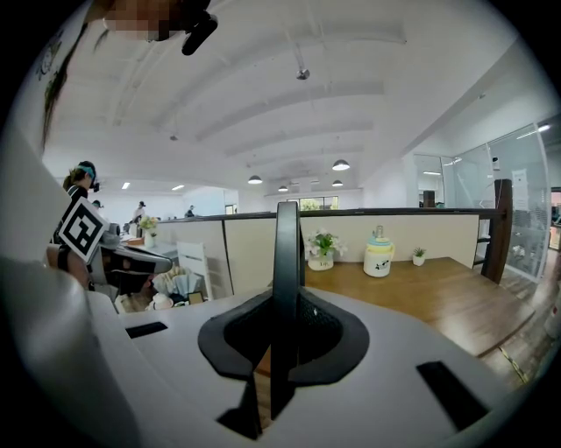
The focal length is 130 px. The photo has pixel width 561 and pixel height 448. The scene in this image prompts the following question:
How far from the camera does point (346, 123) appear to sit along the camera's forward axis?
122.43 inches

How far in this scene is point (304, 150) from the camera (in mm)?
4578

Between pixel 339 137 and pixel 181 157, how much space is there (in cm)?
517.9

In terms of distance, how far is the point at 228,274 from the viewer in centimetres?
97.7

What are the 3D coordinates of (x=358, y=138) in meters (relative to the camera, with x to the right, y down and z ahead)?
(2.404, -2.731, 3.605)

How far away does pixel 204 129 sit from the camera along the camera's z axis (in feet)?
10.06

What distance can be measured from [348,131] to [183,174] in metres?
5.65

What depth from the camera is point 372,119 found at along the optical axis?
2.75m

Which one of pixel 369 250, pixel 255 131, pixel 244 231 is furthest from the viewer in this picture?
pixel 255 131

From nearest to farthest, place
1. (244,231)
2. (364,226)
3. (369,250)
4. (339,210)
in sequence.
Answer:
(369,250)
(364,226)
(339,210)
(244,231)

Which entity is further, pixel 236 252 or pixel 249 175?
pixel 249 175

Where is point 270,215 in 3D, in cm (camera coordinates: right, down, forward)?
(-9.5, -3.6, 81.3)

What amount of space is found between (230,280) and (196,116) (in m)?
3.99

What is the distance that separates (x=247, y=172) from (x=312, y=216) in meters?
5.72

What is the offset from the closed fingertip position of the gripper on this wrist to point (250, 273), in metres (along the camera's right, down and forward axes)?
(-0.248, 0.321, 0.786)

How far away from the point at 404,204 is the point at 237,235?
143.15 inches

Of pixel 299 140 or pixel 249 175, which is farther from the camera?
pixel 249 175

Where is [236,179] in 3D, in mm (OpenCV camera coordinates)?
(-2124, -1788, 5321)

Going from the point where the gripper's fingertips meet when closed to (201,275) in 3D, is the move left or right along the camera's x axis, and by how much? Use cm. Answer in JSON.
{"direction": "left", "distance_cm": 61.7}

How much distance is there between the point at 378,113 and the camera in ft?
8.15

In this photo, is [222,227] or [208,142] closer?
[222,227]

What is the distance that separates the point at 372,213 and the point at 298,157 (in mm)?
4919

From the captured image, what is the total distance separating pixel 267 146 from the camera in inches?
168.16

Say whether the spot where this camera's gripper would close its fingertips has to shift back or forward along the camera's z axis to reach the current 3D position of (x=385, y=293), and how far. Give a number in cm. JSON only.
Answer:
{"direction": "forward", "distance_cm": 25.7}

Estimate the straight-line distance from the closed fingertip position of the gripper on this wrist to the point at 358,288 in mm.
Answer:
469

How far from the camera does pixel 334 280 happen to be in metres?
0.51

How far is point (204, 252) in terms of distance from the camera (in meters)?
0.83
